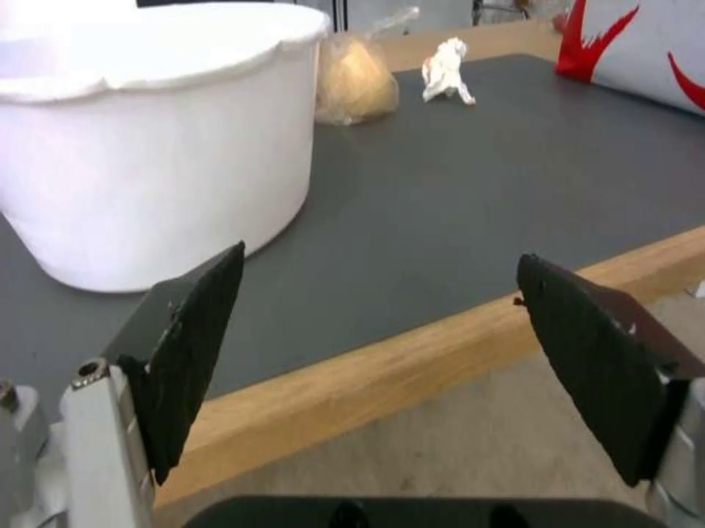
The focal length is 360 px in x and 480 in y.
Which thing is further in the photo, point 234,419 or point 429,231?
point 429,231

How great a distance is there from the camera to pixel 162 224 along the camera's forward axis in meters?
0.183

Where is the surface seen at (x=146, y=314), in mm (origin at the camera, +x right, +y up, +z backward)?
(-51, -10, -88)

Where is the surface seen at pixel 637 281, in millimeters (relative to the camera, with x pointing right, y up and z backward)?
(168, -9, -208)

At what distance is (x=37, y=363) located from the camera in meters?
0.172

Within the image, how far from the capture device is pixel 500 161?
12.30 inches

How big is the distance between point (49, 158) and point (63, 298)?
76 millimetres

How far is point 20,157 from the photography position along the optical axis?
15.5 centimetres

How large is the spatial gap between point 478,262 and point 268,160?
0.438ft

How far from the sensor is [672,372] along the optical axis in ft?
0.231

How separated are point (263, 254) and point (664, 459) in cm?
20.4

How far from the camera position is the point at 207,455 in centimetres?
14.8

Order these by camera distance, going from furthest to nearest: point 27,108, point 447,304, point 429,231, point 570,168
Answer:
1. point 570,168
2. point 429,231
3. point 447,304
4. point 27,108

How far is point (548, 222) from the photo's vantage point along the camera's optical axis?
0.800ft

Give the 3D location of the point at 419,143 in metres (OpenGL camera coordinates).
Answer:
(0.066, 0.087, -0.349)

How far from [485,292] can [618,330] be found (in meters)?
0.119

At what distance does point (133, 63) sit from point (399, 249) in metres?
0.262

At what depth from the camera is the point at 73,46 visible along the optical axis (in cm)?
27.1

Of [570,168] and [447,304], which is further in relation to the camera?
[570,168]

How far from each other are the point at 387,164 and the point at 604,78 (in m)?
0.311

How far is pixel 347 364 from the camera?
0.169m

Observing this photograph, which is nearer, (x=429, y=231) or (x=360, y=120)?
(x=429, y=231)

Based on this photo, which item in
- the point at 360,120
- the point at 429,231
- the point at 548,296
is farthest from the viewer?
the point at 360,120
